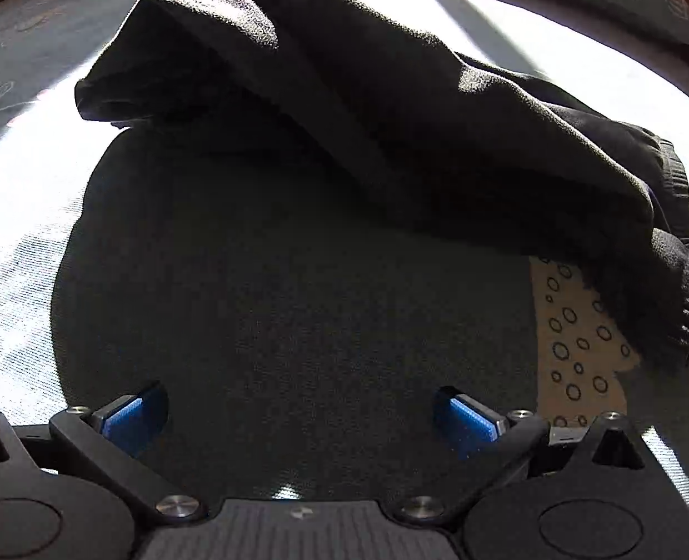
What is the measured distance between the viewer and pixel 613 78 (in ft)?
1.133

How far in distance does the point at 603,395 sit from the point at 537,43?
15.48 inches

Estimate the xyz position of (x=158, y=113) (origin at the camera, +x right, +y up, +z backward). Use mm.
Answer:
(-101, 94, -199)

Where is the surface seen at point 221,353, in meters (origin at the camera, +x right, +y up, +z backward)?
(-0.046, -0.028, -0.150)

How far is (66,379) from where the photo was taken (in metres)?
0.136

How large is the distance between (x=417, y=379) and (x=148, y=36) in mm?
196

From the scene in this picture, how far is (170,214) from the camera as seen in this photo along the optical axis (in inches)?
7.47

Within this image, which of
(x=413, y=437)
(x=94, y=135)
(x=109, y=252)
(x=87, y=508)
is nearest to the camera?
(x=87, y=508)

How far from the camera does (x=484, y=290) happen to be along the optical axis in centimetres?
17.8

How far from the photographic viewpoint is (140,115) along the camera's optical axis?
196mm

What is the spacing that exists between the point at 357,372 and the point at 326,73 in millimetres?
127

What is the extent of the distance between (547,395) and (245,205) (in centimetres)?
16.3

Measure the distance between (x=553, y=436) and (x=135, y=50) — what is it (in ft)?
0.741

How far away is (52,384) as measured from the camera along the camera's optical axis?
134mm

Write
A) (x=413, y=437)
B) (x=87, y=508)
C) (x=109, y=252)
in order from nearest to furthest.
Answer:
(x=87, y=508) → (x=413, y=437) → (x=109, y=252)

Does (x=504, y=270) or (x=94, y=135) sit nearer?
(x=504, y=270)

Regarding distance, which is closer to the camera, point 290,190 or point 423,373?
point 423,373

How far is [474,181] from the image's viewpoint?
0.616 feet

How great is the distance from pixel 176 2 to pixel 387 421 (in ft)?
0.631

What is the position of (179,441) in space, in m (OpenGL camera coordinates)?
(-0.058, -0.057, -0.130)

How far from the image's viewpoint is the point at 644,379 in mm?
158

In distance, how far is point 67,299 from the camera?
6.20 inches

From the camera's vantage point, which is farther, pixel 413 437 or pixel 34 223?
pixel 34 223
